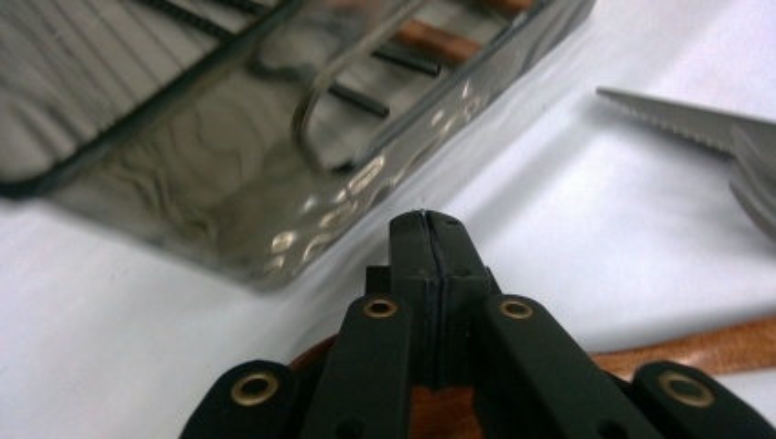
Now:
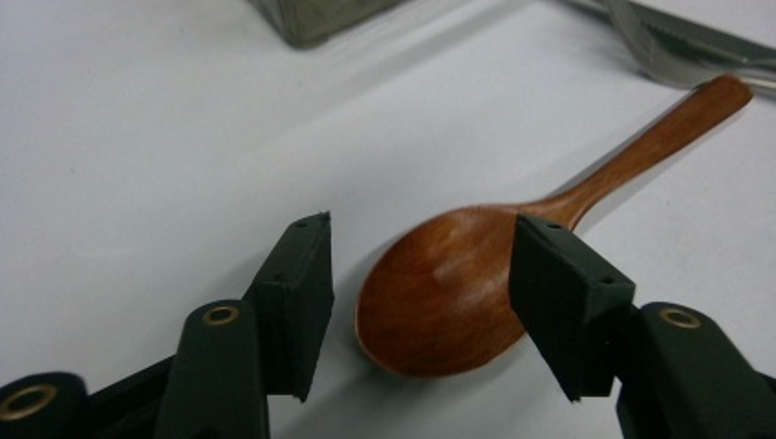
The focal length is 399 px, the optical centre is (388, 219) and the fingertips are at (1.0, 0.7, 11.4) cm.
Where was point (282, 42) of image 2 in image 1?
[246, 293]
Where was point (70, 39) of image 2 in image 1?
out of view
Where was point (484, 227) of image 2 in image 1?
out of view
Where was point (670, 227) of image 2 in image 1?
out of view
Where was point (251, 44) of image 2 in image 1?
[211, 305]
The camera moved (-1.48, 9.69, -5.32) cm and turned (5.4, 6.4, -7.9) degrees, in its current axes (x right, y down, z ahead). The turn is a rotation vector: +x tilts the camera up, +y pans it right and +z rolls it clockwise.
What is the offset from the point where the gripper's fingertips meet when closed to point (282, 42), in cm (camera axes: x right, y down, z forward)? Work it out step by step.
Same point in image 1: (246, 293)
Lens distortion: small
With the camera's turn undone = (246, 293) rotated by (-5.4, -6.4, 7.9) degrees = (178, 312)
Parallax in y = 312 − 42 = 270 px
Pixels from centre = 312 − 219 = 93 px
Depth = (focal length × move down − pixels from centre × move ahead) ÷ parallax = (399 × 9.69 − 93 × (-5.32)) ÷ 270 = (3866.31 − (-494.76)) ÷ 270 = 4361.07 ÷ 270 = 16.2 cm
Right of the camera = (x − centre x) × depth ÷ focal length = (282 − 388) × 16.2 ÷ 399 = -4.3 cm
Down from the camera = (y − centre y) × depth ÷ focal length = (42 − 219) × 16.2 ÷ 399 = -7.2 cm
Offset = (right, down, depth) − fingertips = (-4.3, -7.2, 16.2) − (1.0, 0.7, 11.4) = (-5.3, -7.9, 4.8) cm
Between the fingers? no
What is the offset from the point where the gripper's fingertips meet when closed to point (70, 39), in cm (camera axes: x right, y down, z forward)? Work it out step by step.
Same point in image 1: out of view, so can't triangulate
Estimated depth ≈ 15.9 cm
Right of the camera ≈ -12.8 cm
Down from the camera ≈ -7.3 cm
Offset = (right, down, depth) − fingertips = (-12.8, -7.3, 15.9) − (1.0, 0.7, 11.4) = (-13.8, -8.0, 4.5) cm
Between the fingers? no
